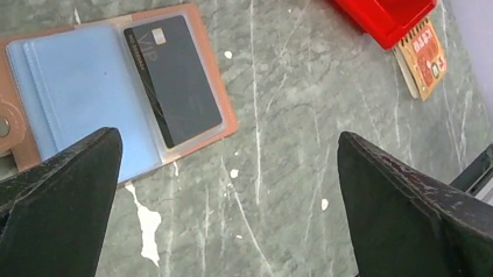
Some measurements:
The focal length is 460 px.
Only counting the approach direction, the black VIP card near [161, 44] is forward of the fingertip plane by 0.143 m.
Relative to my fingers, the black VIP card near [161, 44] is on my left.
